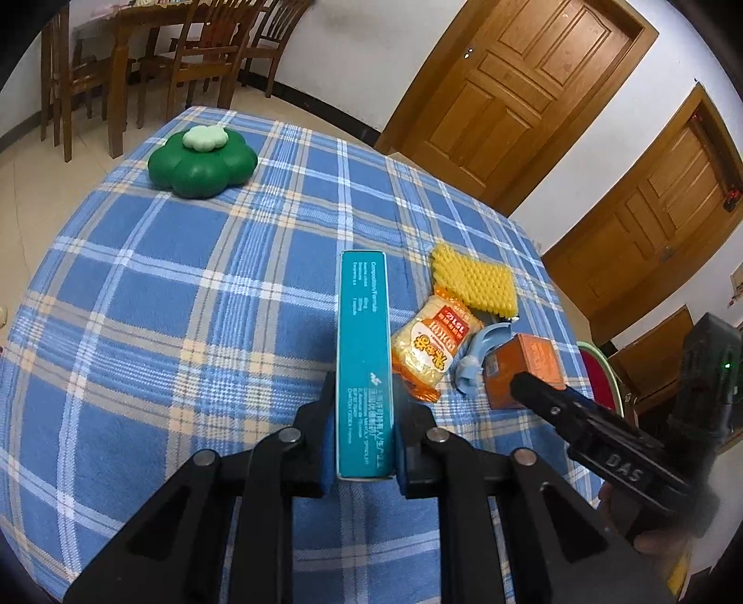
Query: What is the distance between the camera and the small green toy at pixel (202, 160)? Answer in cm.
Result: 16.9cm.
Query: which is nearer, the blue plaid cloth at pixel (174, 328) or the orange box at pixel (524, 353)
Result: The blue plaid cloth.
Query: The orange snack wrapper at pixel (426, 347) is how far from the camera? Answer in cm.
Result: 16.8cm.
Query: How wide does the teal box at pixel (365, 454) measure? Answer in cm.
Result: 1.8cm.
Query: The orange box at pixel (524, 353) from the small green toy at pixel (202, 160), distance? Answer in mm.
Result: 274mm.
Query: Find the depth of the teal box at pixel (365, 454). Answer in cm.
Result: 8.3cm.
